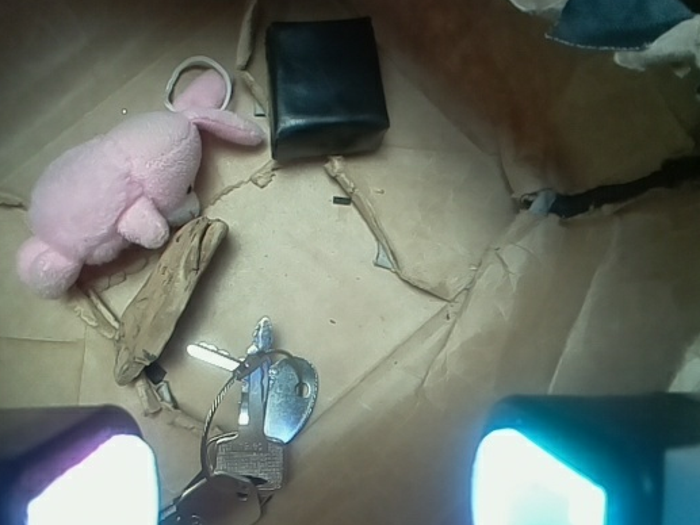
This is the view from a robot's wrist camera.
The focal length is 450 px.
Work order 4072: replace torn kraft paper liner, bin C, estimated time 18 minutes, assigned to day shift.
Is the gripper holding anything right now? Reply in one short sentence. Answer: No, there is nothing between the gripper's jaws.
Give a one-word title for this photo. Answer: Clutter
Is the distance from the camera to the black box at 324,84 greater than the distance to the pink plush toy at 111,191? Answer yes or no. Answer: Yes
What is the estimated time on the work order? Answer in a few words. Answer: 18 minutes
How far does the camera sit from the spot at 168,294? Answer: 14.6 cm
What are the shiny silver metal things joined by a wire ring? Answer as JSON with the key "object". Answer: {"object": "keys"}
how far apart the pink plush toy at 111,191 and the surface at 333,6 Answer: 12.1 cm
